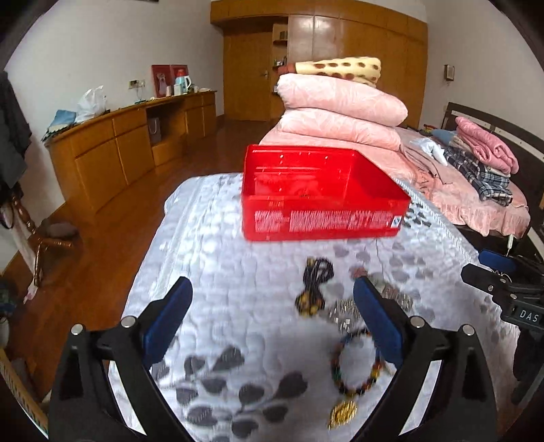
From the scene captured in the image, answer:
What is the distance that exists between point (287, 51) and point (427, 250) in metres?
3.527

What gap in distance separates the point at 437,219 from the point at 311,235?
0.986 ft

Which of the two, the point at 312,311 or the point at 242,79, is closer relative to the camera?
the point at 312,311

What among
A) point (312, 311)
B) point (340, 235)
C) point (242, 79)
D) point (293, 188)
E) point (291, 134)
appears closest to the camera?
point (312, 311)

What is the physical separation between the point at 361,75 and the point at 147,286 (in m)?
1.156

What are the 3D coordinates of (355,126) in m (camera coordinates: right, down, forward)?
(0.394, -0.469, 0.877)

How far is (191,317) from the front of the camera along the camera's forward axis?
18.6 cm

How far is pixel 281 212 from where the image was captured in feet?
0.834

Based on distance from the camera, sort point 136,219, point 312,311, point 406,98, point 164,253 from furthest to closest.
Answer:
point 406,98
point 136,219
point 164,253
point 312,311

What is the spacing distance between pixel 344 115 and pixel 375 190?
2.302 feet

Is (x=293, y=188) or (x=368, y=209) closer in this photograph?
(x=368, y=209)

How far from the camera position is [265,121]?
142.11 inches

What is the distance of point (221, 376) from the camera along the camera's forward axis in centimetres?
14.0

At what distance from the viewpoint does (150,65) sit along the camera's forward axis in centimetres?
154.4

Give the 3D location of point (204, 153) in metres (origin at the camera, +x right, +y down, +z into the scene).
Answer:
(-0.705, -0.719, 1.997)

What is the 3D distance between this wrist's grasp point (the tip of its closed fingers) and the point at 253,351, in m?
0.089

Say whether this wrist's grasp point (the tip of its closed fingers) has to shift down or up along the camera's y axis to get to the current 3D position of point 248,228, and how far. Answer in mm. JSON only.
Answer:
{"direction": "up", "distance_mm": 29}

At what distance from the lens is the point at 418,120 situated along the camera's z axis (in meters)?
2.622

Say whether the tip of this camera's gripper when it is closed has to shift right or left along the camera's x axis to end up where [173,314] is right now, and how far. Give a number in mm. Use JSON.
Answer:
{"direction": "left", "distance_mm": 47}

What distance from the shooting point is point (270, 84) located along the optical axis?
3.241 meters

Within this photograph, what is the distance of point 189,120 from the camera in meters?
2.000

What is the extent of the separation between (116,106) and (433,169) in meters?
2.479

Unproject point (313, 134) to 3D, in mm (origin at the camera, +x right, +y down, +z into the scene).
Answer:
(198, -431, 940)

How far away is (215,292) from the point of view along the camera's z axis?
21.4cm

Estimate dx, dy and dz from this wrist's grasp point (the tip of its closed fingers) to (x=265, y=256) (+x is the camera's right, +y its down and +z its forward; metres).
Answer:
(-0.009, 0.007, 0.131)

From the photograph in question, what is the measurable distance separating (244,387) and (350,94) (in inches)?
41.40

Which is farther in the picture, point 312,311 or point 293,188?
point 293,188
